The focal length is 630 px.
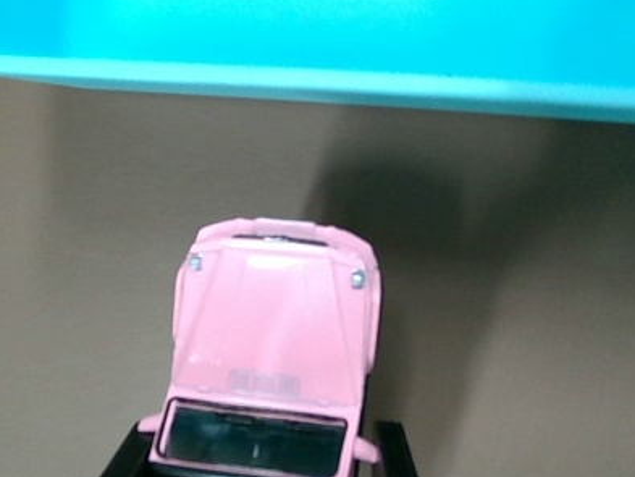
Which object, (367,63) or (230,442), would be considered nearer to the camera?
(230,442)

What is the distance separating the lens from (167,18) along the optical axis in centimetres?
23.2

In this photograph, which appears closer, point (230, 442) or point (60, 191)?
point (230, 442)

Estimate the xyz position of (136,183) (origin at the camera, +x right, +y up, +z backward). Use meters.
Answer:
(-0.070, 0.021, -0.242)

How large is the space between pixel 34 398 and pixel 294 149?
149 mm

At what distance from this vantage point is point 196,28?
23.1cm

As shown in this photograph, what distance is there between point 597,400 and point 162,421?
0.16m

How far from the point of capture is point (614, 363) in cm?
21.9

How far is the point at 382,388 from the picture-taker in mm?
233

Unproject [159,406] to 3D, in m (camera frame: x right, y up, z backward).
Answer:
(-0.063, -0.067, -0.248)

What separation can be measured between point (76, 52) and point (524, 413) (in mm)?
215

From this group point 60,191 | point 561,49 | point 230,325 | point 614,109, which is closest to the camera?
point 614,109

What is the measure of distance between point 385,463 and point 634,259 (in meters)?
0.13

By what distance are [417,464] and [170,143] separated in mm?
152

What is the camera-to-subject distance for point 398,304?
0.752 feet

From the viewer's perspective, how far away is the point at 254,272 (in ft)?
0.49

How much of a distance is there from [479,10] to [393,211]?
2.97 inches

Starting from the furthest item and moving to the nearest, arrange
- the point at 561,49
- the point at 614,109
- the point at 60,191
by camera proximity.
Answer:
1. the point at 60,191
2. the point at 561,49
3. the point at 614,109

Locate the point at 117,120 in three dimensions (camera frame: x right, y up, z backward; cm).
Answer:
(-7.8, 4.6, -24.2)

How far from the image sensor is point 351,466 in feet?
0.45

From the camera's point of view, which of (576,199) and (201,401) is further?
(576,199)

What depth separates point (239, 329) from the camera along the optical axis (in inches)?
5.72

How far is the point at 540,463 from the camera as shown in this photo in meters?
0.23
